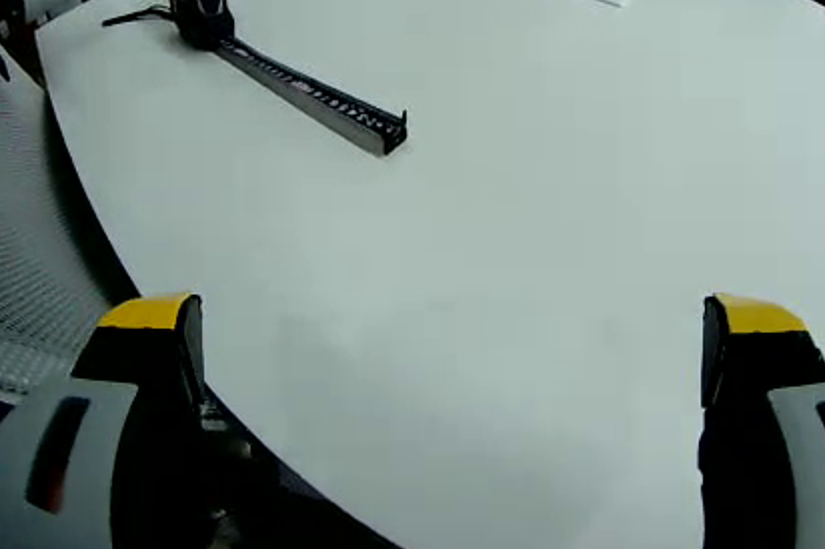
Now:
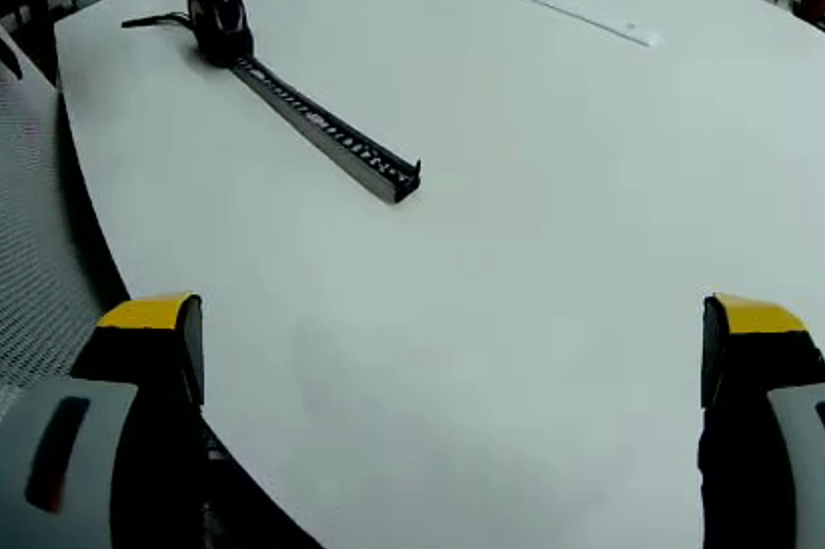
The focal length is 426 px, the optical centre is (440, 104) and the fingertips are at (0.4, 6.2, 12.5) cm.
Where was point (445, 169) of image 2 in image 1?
[430, 124]
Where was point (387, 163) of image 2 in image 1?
[374, 117]
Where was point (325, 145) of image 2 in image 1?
[311, 108]
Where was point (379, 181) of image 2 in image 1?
[367, 135]
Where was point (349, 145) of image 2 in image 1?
[335, 105]
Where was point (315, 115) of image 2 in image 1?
[300, 82]
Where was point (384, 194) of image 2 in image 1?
[373, 147]
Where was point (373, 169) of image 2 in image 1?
[361, 124]
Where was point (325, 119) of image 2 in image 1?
[310, 85]
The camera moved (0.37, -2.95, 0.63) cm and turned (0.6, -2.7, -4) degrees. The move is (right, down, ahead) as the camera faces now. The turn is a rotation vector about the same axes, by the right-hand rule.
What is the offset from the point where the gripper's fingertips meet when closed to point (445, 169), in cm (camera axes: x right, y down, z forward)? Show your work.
In image 1: (430, 124)
Lens distortion: small
Without the rotation = (430, 124) rotated by (-0.6, 2.7, 4) degrees = (449, 128)
Disparity in y = 128 − 169 = -41 px
Pixels from centre = 128 − 104 = 24 px
Depth = (focal length × move down − pixels from centre × move ahead) ÷ disparity = (426 × (-2.95) − 24 × 0.63) ÷ (-41) = (-1256.7 − 15.12) ÷ (-41) = -1271.82 ÷ (-41) = 31.0 cm
Right of the camera = (x − centre x) × depth ÷ focal length = (445 − 440) × 31.0 ÷ 426 = 0.4 cm
Down from the camera = (y − centre y) × depth ÷ focal length = (169 − 104) × 31.0 ÷ 426 = 4.7 cm
From the fingertips = (right, down, depth) − fingertips = (0.4, 4.7, 31.0) − (0.4, 6.2, 12.5) = (0.0, -1.5, 18.5) cm
Is that point where the fingertips would close? no
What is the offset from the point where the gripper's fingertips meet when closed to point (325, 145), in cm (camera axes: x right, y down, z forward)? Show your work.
In image 1: (311, 108)
Lens distortion: small
Without the rotation = (311, 108) rotated by (-0.6, 2.7, 4) degrees = (332, 104)
Disparity in y = 104 − 145 = -41 px
Pixels from centre = 104 − 104 = 0 px
Depth = (focal length × move down − pixels from centre × move ahead) ÷ disparity = (426 × (-2.95) − 0 × 0.63) ÷ (-41) = (-1256.7 − 0) ÷ (-41) = -1256.7 ÷ (-41) = 30.7 cm
Right of the camera ≈ -8.5 cm
Down from the camera ≈ 3.0 cm
From the fingertips = (right, down, depth) − fingertips = (-8.5, 3.0, 30.7) − (0.4, 6.2, 12.5) = (-8.9, -3.2, 18.2) cm
Is that point where the fingertips would close? no
